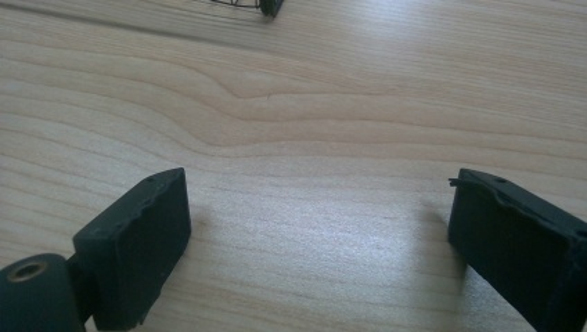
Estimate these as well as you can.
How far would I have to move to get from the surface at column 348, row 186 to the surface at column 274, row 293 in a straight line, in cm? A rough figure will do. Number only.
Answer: 4
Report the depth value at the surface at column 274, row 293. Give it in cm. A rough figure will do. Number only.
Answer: 9
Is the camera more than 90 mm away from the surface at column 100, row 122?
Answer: Yes
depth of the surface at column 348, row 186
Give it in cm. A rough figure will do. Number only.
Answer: 11
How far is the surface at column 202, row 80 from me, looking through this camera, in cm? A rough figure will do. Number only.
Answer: 13
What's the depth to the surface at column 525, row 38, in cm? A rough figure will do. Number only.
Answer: 14
